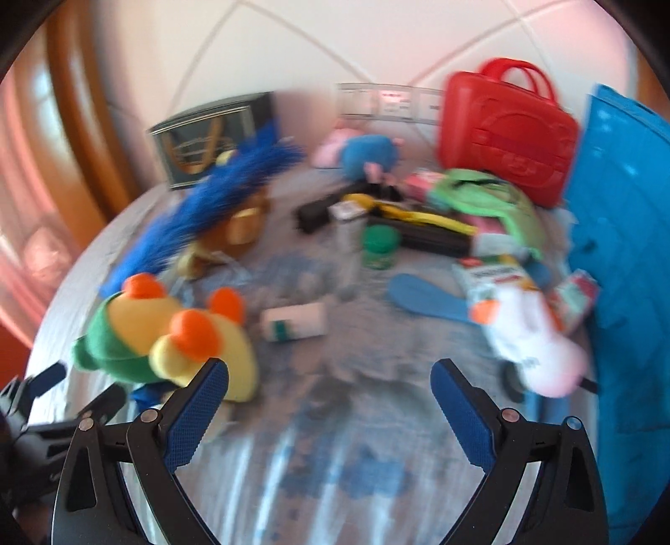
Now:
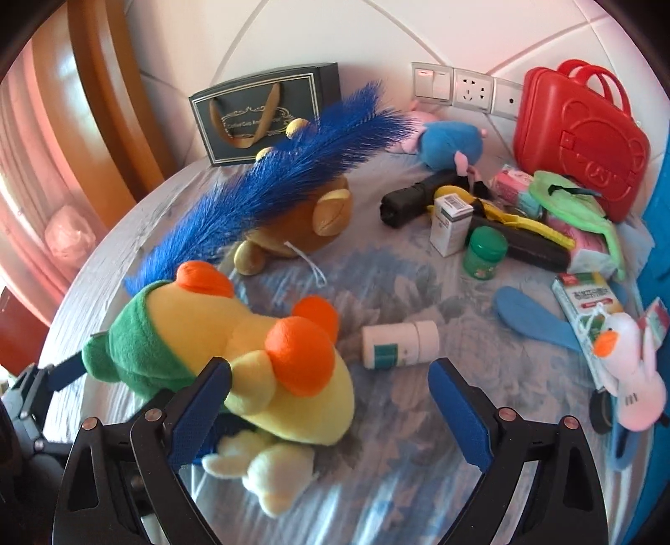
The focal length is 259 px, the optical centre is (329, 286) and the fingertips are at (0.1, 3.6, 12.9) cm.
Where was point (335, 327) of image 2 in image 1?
[240, 314]
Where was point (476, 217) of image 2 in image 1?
[373, 217]
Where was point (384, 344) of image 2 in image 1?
[278, 321]
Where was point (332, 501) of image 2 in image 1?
[247, 446]
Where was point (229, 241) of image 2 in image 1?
[171, 254]
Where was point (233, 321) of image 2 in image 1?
[165, 316]
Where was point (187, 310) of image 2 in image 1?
[134, 312]
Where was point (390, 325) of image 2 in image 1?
[283, 308]
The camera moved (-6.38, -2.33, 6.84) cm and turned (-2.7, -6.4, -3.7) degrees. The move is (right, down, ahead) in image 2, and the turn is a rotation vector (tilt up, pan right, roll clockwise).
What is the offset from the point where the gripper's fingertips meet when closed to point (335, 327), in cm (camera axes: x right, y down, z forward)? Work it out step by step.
Match in image 1: (240, 314)
Lens distortion: small
Without the rotation = (240, 314) rotated by (2.7, 6.4, 3.7) degrees = (270, 296)
Parallax in x = 270 - 335 = -65 px
Pixels from centre = 270 - 329 = -59 px
Depth = (focal length * move right - pixels from centre * move ahead) / parallax = (259 * (-6.38) - (-59) * 6.84) / (-65) = (-1652.42 - (-403.56)) / (-65) = -1248.86 / (-65) = 19.2 cm
Right of the camera = (x - centre x) * depth / focal length = (335 - 329) * 19.2 / 259 = 0.4 cm
Down from the camera = (y - centre y) * depth / focal length = (327 - 286) * 19.2 / 259 = 3.0 cm
Offset = (right, down, depth) - fingertips = (0.4, 3.0, 19.2) - (0.1, 3.6, 12.9) = (0.3, -0.6, 6.3) cm
Would closing now pinch that exact spot? no
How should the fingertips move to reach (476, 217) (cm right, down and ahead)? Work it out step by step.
Match in image 1: (373, 217)
Lens distortion: too large to triangulate
Depth by eye ~ 25.2 cm
Right of the camera ~ 16.7 cm
Down from the camera ~ -7.8 cm
Offset = (right, down, depth) - fingertips = (16.7, -7.8, 25.2) - (0.1, 3.6, 12.9) = (16.6, -11.4, 12.3) cm
Would closing now pinch that exact spot? no
